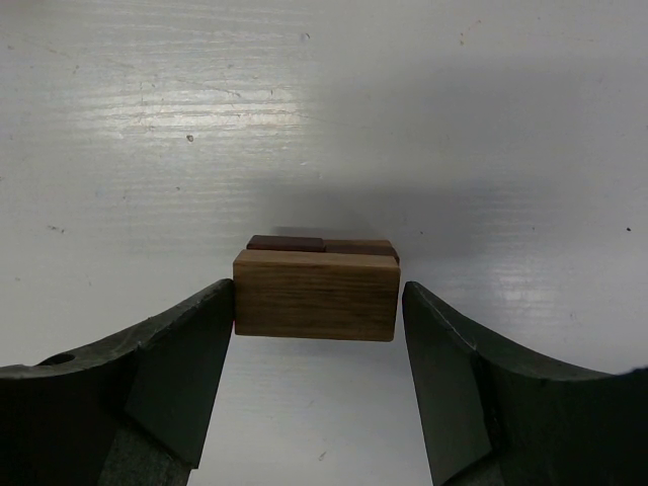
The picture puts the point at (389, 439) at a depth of 21.5 centimeters.
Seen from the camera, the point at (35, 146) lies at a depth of 17.2 centimeters.
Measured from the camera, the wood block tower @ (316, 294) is 14.2 centimeters away.
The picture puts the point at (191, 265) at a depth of 18.7 centimeters.
